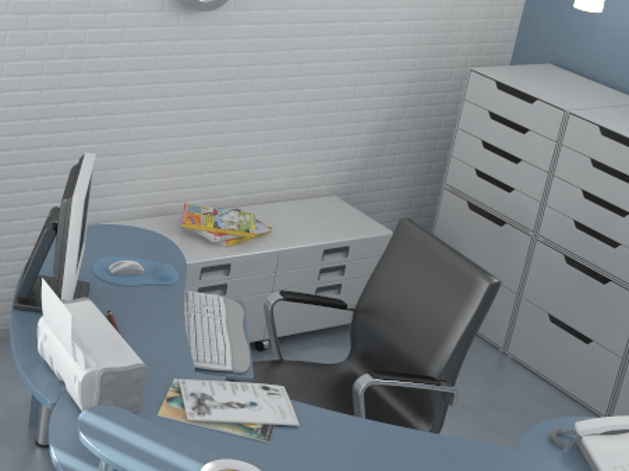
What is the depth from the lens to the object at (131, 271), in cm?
402.8
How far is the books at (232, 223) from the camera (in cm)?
511.6
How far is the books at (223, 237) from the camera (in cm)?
514.4
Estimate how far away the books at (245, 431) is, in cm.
330.5
